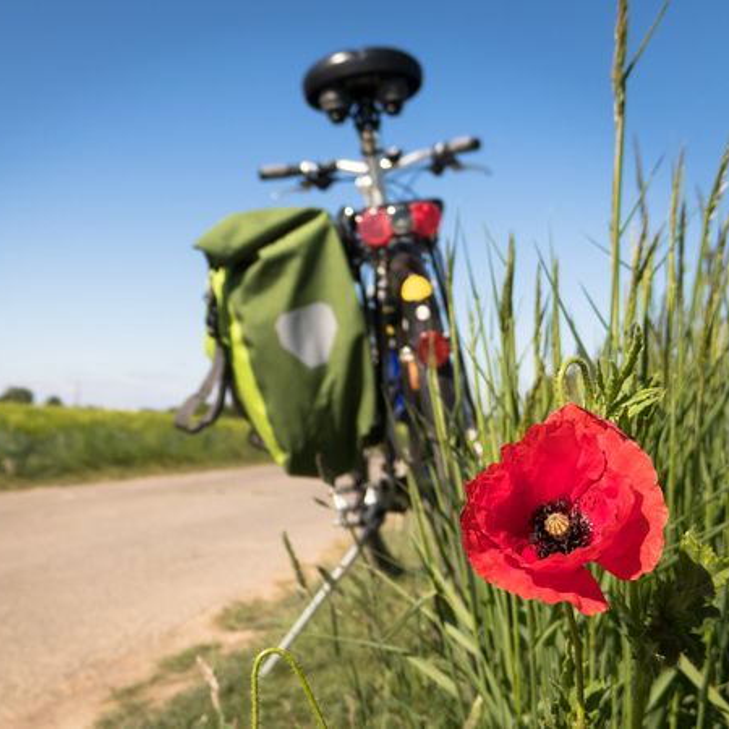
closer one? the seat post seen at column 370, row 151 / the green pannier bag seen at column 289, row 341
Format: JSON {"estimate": "green pannier bag"}
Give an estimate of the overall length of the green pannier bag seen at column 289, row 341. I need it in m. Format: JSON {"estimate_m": 0.438}
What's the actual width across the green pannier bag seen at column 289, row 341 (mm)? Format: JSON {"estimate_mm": 249}
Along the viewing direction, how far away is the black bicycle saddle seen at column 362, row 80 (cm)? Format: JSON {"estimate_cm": 213.0}
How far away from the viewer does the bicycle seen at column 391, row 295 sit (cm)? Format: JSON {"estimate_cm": 188.4}
